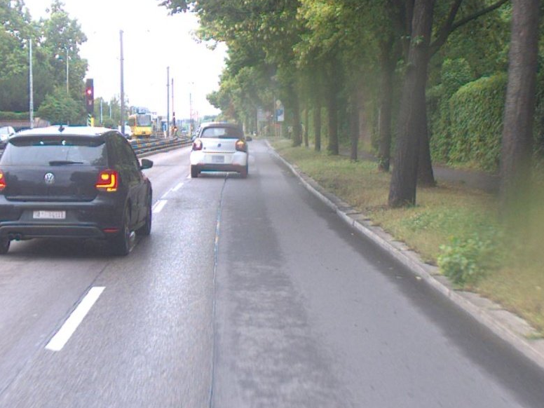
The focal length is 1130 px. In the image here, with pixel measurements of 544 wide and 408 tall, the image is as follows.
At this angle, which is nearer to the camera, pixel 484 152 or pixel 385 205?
pixel 385 205

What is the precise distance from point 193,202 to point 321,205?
2.60 meters

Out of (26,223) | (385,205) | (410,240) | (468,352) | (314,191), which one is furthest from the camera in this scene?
(314,191)

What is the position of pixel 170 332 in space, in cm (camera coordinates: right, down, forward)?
(-76, 91, 847)

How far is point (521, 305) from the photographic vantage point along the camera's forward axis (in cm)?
918

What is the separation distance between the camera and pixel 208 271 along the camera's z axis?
11.8m

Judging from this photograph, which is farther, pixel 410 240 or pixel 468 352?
pixel 410 240

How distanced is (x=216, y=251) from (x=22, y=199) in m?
2.79

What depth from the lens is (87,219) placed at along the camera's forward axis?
470 inches

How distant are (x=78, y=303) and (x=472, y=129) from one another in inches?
1057

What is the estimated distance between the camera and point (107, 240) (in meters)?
12.1

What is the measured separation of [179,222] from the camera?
1764 centimetres

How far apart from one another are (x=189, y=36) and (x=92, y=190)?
4204cm

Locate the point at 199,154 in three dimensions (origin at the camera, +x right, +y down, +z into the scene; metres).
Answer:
(-2.03, -1.31, 31.59)

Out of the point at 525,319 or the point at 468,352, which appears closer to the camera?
the point at 468,352

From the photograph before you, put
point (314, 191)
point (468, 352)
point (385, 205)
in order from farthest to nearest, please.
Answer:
point (314, 191) > point (385, 205) > point (468, 352)

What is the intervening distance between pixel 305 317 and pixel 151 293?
69.6 inches

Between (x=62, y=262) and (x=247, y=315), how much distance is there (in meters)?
3.96

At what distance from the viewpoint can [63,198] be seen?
39.0ft

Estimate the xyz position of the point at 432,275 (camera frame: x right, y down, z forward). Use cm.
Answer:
(162, 68, 1150)

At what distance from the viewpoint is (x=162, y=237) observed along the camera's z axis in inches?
603

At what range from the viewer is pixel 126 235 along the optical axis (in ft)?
41.3

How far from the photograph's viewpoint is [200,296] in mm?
10157
